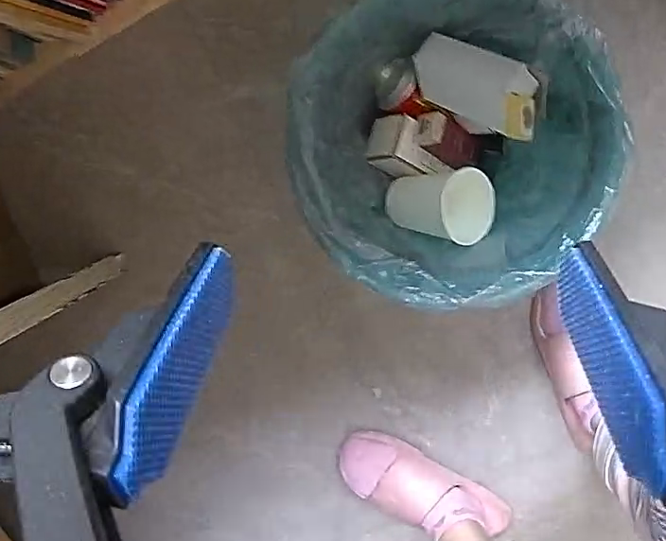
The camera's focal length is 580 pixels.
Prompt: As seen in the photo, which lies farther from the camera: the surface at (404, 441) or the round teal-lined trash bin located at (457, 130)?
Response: the surface at (404, 441)

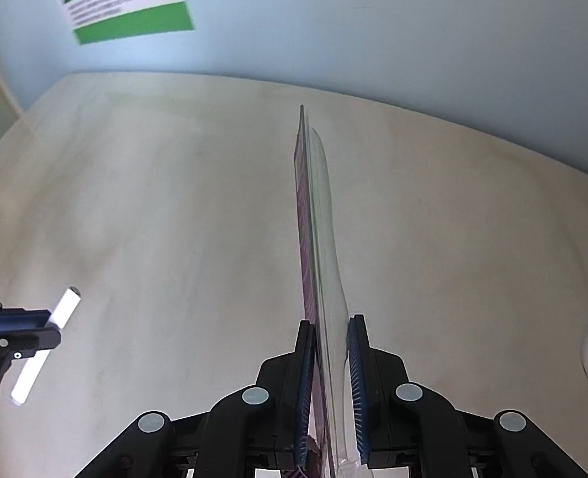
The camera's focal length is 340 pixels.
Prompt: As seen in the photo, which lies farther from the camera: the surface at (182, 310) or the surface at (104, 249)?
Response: the surface at (104, 249)

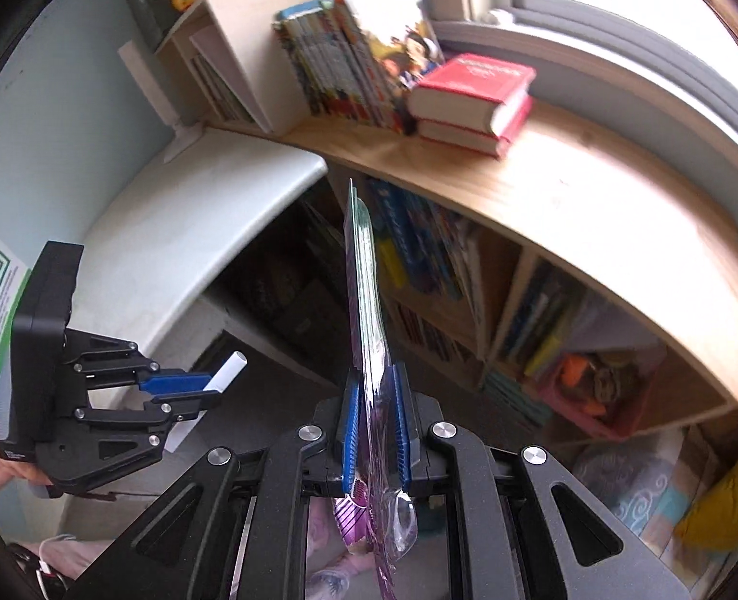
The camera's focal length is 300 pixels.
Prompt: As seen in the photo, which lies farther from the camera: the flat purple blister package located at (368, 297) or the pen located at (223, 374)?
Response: the pen

